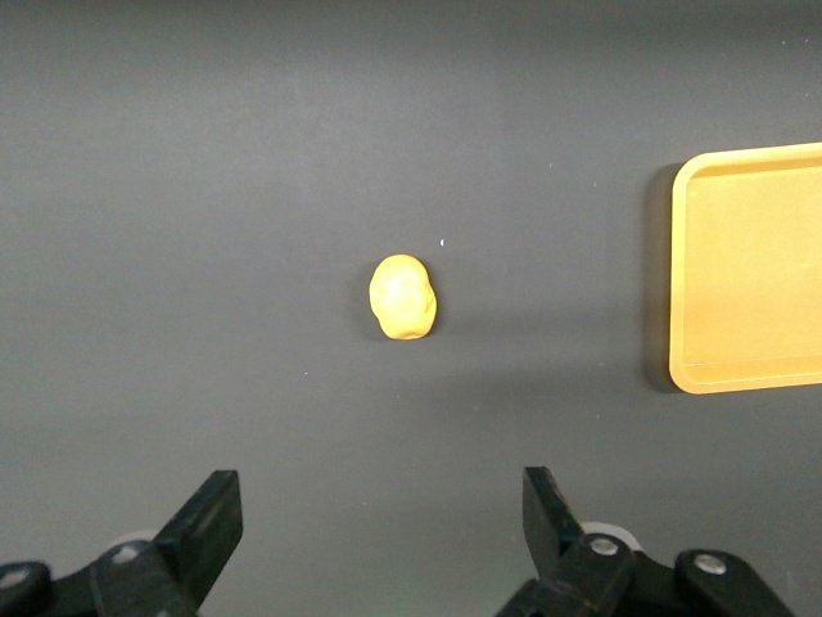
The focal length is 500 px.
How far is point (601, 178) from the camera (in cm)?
53.9
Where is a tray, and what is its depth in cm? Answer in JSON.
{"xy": [752, 275], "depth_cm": 55.8}
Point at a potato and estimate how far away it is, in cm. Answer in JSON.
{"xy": [405, 296], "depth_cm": 51.5}
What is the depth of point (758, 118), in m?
0.526
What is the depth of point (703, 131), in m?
0.529
